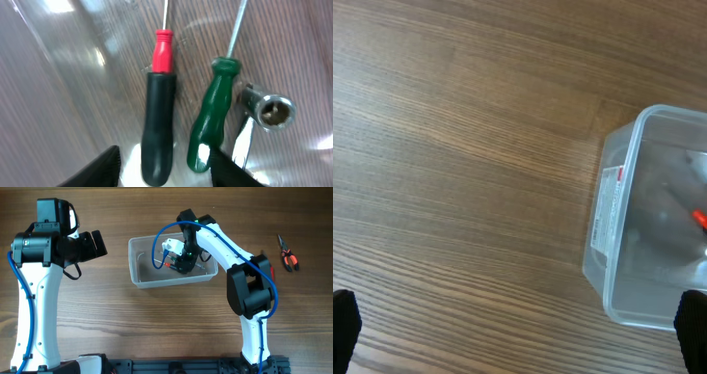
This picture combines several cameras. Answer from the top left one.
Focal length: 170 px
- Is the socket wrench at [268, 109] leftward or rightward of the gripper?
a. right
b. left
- a
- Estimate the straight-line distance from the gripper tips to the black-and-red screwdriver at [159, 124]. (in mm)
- 18 millimetres
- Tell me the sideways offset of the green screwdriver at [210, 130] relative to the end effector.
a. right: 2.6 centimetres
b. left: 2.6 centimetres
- a
